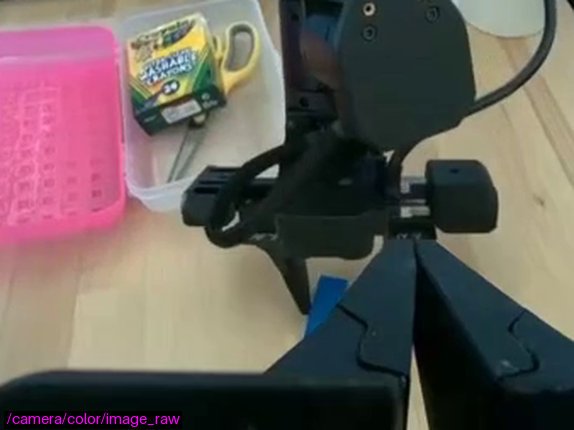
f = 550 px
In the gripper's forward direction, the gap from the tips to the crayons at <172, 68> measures 371 mm.
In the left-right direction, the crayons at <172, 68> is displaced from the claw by 172 mm to the left.
